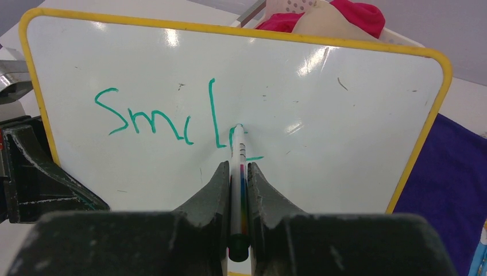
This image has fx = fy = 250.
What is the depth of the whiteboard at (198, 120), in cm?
22.2
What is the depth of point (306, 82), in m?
0.198
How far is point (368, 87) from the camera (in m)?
0.196
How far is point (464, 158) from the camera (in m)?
0.388
